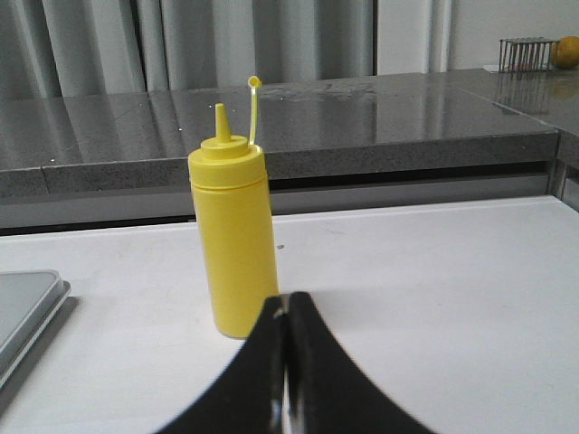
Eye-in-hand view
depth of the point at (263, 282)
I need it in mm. 380 millimeters
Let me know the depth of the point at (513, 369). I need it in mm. 340 millimeters
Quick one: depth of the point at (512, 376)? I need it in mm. 334 millimeters
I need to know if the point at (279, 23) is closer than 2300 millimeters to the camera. Yes
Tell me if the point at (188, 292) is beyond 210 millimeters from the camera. Yes
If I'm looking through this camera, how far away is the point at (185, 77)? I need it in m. 1.121 meters
